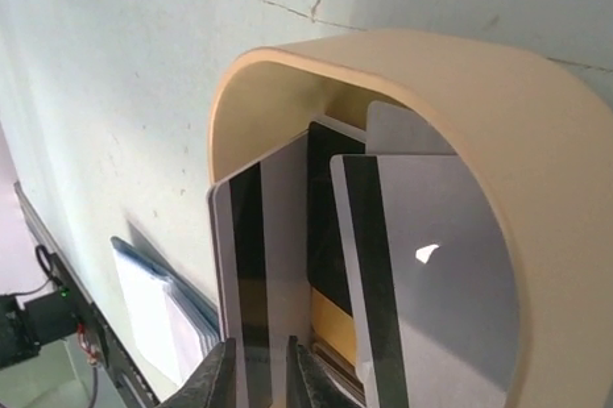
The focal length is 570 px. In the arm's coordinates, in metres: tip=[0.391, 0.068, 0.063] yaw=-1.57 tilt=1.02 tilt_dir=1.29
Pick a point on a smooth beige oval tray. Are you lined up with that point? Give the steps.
Smooth beige oval tray: at (538, 137)
Where the gripper would land if lowered straight down: (350, 312)
Error right in the picture ≈ 0.044 m
Error up in the picture ≈ 0.069 m
Picture right, in the arm's axes = (cos(yaw), sin(yaw)) = (cos(-1.57), sin(-1.57)) = (0.001, -1.000)
Picture up, in the arm's axes = (-sin(yaw), cos(yaw)) = (1.000, 0.001)
Move = error right · picture right + error up · picture up = 0.044 · (0.001, -1.000) + 0.069 · (1.000, 0.001) = (0.069, -0.044) m
Target = tip + move = (0.391, 0.068) + (0.069, -0.044) = (0.460, 0.024) m
Length of the move = √(0.069² + (-0.044)²) = 0.082 m
Lined up (within 0.02 m)? 0.082 ≥ 0.02, so no
